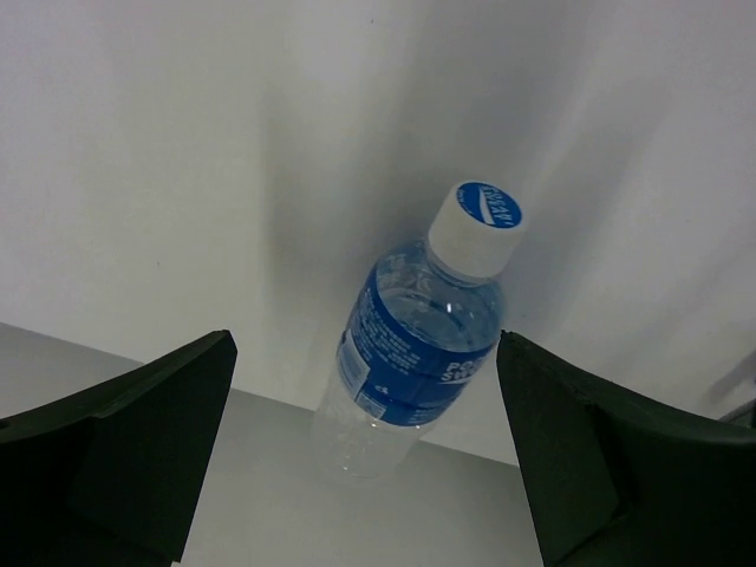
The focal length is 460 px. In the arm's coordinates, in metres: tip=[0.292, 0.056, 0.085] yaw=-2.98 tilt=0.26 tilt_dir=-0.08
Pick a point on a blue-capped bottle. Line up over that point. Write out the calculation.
Blue-capped bottle: at (423, 325)
Spot straight below the gripper: (411, 198)
Gap right in the picture ≈ 0.017 m
Gap up in the picture ≈ -0.022 m
Picture right, in the arm's axes = (cos(yaw), sin(yaw)) = (cos(-2.98), sin(-2.98)) = (-0.987, -0.161)
Picture up, in the arm's axes = (-sin(yaw), cos(yaw)) = (0.161, -0.987)
Move = gap right · picture right + gap up · picture up = 0.017 · (-0.987, -0.161) + (-0.022) · (0.161, -0.987) = (-0.020, 0.019) m
Goal = tip + move = (0.292, 0.056) + (-0.020, 0.019) = (0.272, 0.075) m
Length of the move = √((-0.020)² + 0.019²) = 0.028 m
Lined up before the move (within 0.02 m)? 0.028 ≥ 0.02, so no
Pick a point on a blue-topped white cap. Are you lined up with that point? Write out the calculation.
Blue-topped white cap: at (478, 225)
Spot straight below the gripper: (411, 198)
Gap right in the picture ≈ 0.031 m
Gap up in the picture ≈ 0.020 m (as if seen from straight overhead; perspective puts the point's pixel below the landing spot)
Picture right, in the arm's axes = (cos(yaw), sin(yaw)) = (cos(-2.98), sin(-2.98)) = (-0.987, -0.161)
Picture up, in the arm's axes = (-sin(yaw), cos(yaw)) = (0.161, -0.987)
Move = gap right · picture right + gap up · picture up = 0.031 · (-0.987, -0.161) + 0.020 · (0.161, -0.987) = (-0.027, -0.025) m
Goal = tip + move = (0.292, 0.056) + (-0.027, -0.025) = (0.265, 0.031) m
Length of the move = √((-0.027)² + (-0.025)²) = 0.037 m
Lined up (within 0.02 m)? 0.037 ≥ 0.02, so no
